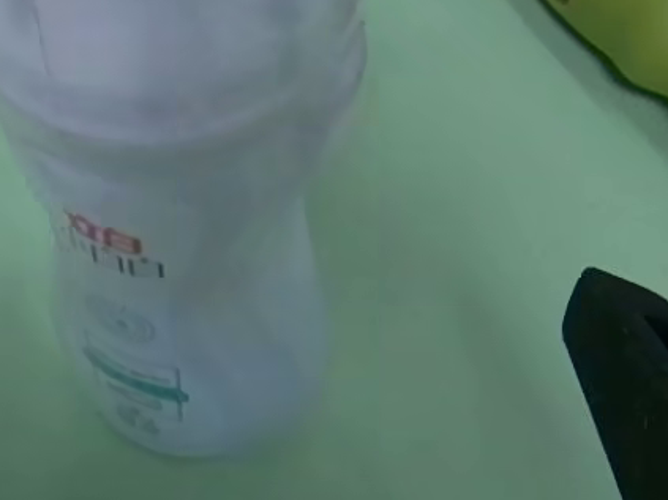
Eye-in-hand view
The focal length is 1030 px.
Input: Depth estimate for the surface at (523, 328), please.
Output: 0.218m
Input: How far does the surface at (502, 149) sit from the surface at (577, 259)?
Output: 0.029m
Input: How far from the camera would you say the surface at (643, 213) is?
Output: 0.233m
